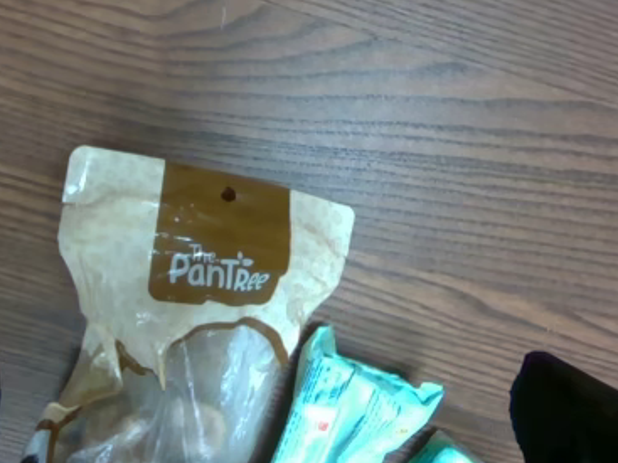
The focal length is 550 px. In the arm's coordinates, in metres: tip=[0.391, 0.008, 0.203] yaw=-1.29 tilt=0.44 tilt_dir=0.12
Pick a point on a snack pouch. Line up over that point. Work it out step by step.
Snack pouch: pixel (204, 250)
Going straight down, the gripper lands at: (221, 249)
Offset right in the picture ~ -0.008 m
Offset up in the picture ~ 0.000 m
Picture right, in the arm's axes = (cos(yaw), sin(yaw)) = (cos(-1.29), sin(-1.29)) = (0.277, -0.961)
Picture up, in the arm's axes = (-sin(yaw), cos(yaw)) = (0.961, 0.277)
Move = offset right * picture right + offset up * picture up = -0.008 * (0.277, -0.961) + 0.000 * (0.961, 0.277) = (-0.002, 0.008) m
Goal = tip + move = (0.391, 0.008) + (-0.002, 0.008) = (0.389, 0.016) m
Distance to move = sqrt((-0.002)**2 + 0.008**2) = 0.008 m
Lined up already (within 0.02 m)? 0.008 < 0.02, so yes
